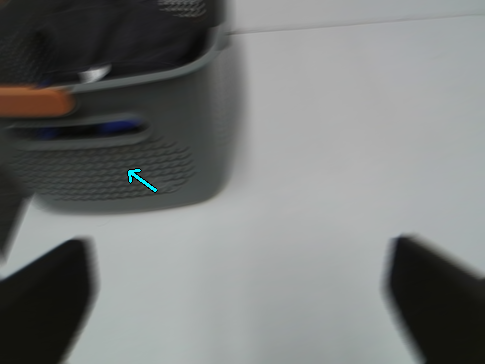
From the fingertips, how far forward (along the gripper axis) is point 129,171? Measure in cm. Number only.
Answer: 25.1
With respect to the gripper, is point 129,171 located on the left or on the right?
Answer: left
